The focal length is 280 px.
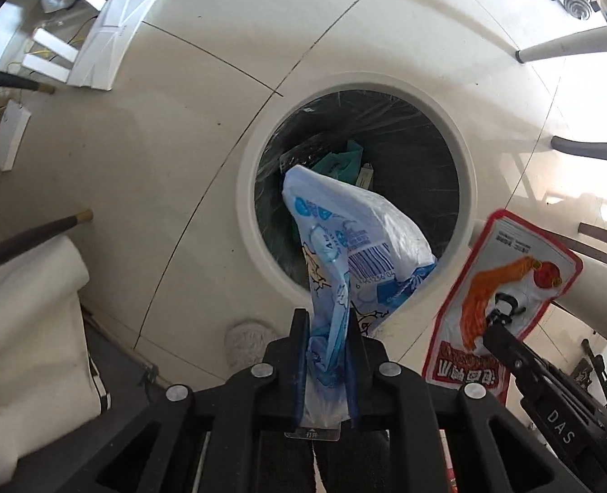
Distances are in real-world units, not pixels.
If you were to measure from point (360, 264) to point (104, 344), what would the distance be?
67.5 cm

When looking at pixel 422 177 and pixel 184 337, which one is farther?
pixel 184 337

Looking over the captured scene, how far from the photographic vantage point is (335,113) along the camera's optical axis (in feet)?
0.957

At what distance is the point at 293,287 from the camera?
274mm

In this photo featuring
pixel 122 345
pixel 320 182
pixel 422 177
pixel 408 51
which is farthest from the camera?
pixel 122 345

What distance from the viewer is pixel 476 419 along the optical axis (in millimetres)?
51

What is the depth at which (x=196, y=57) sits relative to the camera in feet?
1.340

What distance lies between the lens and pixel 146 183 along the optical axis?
46.6 centimetres

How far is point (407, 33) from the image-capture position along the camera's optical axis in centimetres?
43.1

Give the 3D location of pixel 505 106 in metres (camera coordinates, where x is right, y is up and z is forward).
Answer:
(0.497, 0.353, 0.492)

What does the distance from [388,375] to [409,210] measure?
1.081 ft

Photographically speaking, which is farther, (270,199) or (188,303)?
(188,303)

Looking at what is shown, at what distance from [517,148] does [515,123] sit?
0.215 ft

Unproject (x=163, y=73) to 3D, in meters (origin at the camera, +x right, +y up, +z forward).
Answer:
(-0.273, 0.327, 0.408)

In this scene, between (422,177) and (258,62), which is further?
(258,62)

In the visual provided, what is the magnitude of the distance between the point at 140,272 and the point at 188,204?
0.185m

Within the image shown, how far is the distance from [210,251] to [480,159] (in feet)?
2.038

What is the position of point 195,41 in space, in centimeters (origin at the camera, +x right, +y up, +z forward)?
(-21.6, 38.9, 39.7)

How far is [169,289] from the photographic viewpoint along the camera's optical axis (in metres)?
0.531

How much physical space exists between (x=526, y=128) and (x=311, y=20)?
1.965 feet

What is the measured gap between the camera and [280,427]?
65 mm

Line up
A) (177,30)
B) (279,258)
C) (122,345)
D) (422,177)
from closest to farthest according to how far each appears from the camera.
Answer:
(279,258) < (422,177) < (177,30) < (122,345)

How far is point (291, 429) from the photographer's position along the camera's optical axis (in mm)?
65
